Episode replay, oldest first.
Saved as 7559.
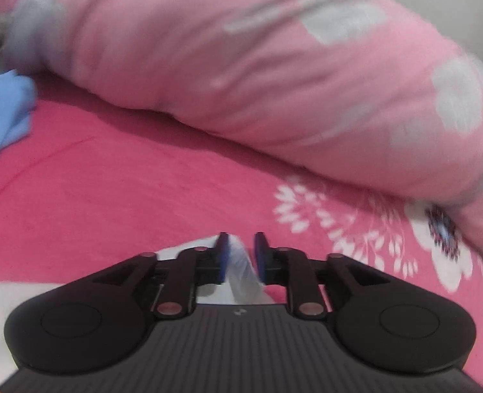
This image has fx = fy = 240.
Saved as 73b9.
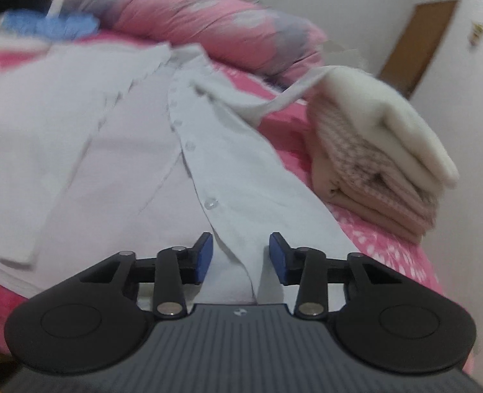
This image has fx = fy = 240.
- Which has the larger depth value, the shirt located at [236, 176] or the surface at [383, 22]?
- The surface at [383, 22].
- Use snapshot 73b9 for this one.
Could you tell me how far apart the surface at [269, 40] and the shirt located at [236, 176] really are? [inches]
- About 24.6 in.
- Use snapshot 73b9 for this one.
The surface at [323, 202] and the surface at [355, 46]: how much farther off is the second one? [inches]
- About 61.4 in.
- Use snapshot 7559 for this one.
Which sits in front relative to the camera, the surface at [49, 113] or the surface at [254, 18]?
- The surface at [254, 18].
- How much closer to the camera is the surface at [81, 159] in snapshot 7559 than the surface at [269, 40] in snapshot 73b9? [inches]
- 17.6 in.
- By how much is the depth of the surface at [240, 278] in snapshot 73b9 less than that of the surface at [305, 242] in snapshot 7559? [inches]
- 2.3 in.
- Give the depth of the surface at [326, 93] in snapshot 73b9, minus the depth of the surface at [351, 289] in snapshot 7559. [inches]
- 10.1 in.
